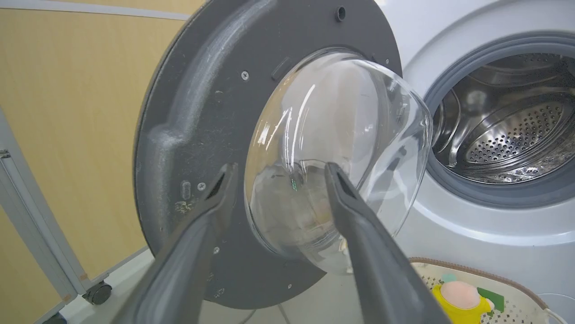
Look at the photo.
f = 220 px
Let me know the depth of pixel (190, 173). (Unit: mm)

196

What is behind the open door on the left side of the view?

Light wood-coloured panels.

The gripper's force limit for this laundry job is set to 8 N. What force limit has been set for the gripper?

The gripper's force limit is set to 8 N.

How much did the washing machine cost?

Can't tell from the photo.

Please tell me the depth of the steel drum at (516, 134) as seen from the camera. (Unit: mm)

669

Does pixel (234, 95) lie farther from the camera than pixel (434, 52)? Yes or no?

no

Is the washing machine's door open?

Yes, the door is swung open.

